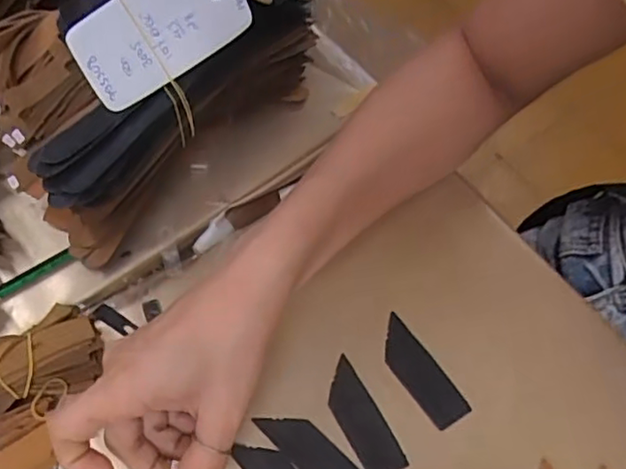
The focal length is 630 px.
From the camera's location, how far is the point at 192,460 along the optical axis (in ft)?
0.987

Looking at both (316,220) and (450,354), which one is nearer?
(316,220)

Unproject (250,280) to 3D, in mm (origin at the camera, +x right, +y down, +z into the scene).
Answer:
(-30, 22, 295)

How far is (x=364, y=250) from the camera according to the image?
38.3cm

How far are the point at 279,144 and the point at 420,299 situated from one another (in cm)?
13.4

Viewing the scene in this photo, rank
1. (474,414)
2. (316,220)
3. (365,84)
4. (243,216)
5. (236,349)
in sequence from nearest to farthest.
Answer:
1. (236,349)
2. (316,220)
3. (474,414)
4. (243,216)
5. (365,84)

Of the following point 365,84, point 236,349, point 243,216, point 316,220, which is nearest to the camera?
point 236,349

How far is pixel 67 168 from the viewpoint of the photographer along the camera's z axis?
32.0cm

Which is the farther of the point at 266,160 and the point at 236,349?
the point at 266,160

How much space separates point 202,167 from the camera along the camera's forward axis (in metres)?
0.404

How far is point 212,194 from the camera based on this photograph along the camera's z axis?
1.310ft

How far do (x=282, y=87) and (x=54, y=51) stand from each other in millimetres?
150

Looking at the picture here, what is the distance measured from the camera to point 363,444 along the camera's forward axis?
0.347 metres

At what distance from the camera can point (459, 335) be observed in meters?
0.379

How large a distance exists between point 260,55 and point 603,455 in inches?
11.43

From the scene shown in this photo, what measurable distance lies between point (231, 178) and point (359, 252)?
0.315ft

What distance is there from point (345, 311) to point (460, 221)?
89mm

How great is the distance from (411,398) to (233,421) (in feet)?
0.364

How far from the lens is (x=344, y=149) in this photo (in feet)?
1.155

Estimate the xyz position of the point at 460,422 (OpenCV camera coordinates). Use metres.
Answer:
(0.077, 0.102, 0.357)

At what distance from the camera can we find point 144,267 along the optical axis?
383mm

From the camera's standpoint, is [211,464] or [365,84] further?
[365,84]

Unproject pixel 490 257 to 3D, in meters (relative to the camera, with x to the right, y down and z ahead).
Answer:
(0.102, 0.014, 0.399)
